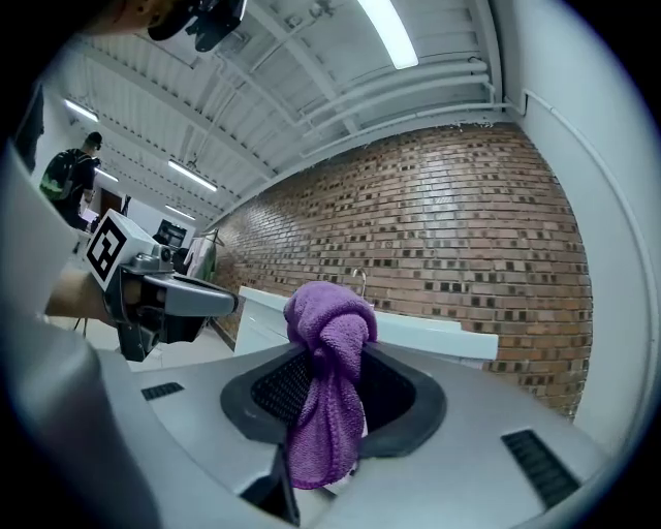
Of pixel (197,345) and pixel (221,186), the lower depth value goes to pixel (197,345).
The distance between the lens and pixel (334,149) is 1.60 meters.
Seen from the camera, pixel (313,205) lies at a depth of 1.48 meters.
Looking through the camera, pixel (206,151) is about 2.04 meters away.
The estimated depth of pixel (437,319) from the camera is 0.67 meters.
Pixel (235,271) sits 2.03 meters from the camera.
